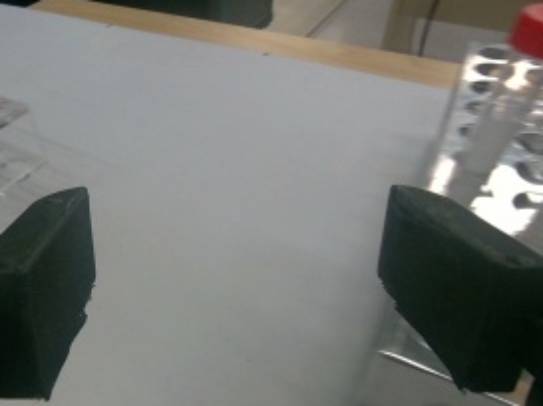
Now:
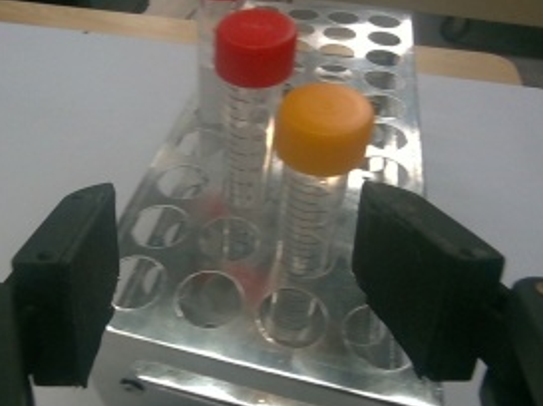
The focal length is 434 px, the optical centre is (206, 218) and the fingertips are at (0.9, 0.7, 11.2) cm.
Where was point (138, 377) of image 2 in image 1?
out of view
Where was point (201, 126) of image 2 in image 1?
[462, 172]
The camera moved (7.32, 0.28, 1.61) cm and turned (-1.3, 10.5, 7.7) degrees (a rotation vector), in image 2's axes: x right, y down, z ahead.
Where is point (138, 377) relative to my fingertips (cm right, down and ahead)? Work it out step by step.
Match in image 1: out of view, so can't triangulate
Depth ≈ 13.7 cm
Right of the camera = (x − centre x) × depth ÷ focal length = (138 − 206) × 13.7 ÷ 434 = -2.1 cm
Down from the camera = (y − centre y) × depth ÷ focal length = (377 − 218) × 13.7 ÷ 434 = 5.0 cm
From the fingertips = (right, down, depth) − fingertips = (-2.1, 5.0, 13.7) − (0.9, 0.7, 11.2) = (-3.0, 4.3, 2.5) cm
Would closing now pinch that exact spot? no
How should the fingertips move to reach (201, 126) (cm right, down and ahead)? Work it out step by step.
Match in image 1: (462, 172)
Lens distortion: small
Without the rotation = (462, 172) rotated by (1.3, -10.5, -7.7) degrees = (357, 140)
Disparity in x = 357 − 201 = 156 px
Pixels from centre = 357 − 206 = 151 px
Depth = (focal length × move right − pixels from centre × move ahead) ÷ disparity = (434 × 7.32 − 151 × 1.61) ÷ 156 = (3176.88 − 243.11) ÷ 156 = 2933.77 ÷ 156 = 18.8 cm
Right of the camera = (x − centre x) × depth ÷ focal length = (201 − 206) × 18.8 ÷ 434 = -0.2 cm
Down from the camera = (y − centre y) × depth ÷ focal length = (126 − 218) × 18.8 ÷ 434 = -4.0 cm
From the fingertips = (right, down, depth) − fingertips = (-0.2, -4.0, 18.8) − (0.9, 0.7, 11.2) = (-1.1, -4.7, 7.6) cm
Would closing now pinch that exact spot? no
